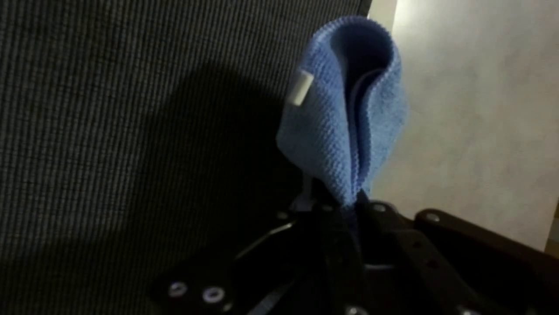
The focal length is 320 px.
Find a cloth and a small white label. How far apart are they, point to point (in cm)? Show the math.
Cloth: at (338, 131), depth ~ 13.0 cm
Small white label: at (299, 90), depth ~ 13.2 cm
Offset in the image plane ~ 2.3 cm
Depth offset = 13.2 - 13.0 = 0.2 cm
Straight-line distance = sqrt(offset in the image plane**2 + depth offset**2) = sqrt(2.3**2 + 0.2**2) = 2.3 cm
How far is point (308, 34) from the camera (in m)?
0.20
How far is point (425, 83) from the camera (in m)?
0.26
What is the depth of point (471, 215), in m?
0.33
